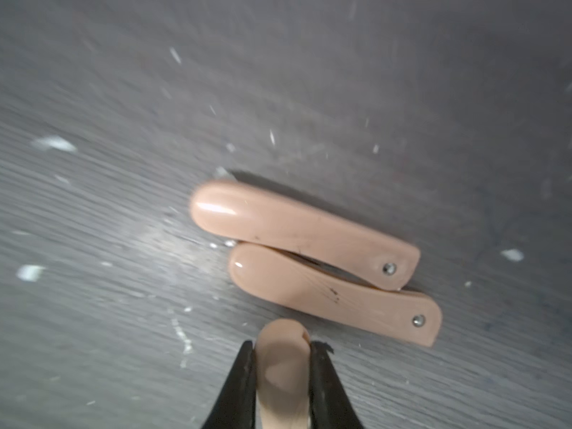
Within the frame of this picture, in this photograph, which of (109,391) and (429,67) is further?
(109,391)

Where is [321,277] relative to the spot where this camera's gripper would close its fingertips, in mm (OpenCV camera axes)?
(13, -25, 11)

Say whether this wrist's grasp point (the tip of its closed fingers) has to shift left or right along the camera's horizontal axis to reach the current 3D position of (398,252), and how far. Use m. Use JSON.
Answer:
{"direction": "right", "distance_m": 0.047}

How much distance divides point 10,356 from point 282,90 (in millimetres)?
193

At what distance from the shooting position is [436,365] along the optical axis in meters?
0.118

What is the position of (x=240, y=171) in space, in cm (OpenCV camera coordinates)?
(-2.0, -1.8, 10.8)

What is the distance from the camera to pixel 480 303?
0.365 ft

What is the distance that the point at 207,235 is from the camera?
0.114m

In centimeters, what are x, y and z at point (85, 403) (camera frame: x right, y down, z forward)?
(-11.1, 9.7, 13.3)

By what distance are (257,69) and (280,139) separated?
0.028 meters

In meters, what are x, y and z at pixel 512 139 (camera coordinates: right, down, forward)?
(0.095, -0.029, 0.099)

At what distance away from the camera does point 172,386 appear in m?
0.128

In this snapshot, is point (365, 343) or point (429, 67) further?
point (365, 343)

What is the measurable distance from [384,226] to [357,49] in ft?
0.230

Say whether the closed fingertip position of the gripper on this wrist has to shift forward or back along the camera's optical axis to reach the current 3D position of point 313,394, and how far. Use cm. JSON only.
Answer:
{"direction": "back", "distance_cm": 2.6}

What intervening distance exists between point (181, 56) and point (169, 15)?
15mm

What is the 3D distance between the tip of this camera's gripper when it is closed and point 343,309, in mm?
29

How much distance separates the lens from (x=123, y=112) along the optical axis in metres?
0.106

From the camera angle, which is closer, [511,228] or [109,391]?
[511,228]

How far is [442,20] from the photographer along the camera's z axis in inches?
3.67

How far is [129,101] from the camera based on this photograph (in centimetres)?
10.6

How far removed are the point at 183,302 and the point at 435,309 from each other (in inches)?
4.70

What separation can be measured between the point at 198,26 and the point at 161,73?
0.078 ft

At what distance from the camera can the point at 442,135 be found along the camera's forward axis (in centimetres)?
10.0

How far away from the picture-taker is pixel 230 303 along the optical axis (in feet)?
0.389
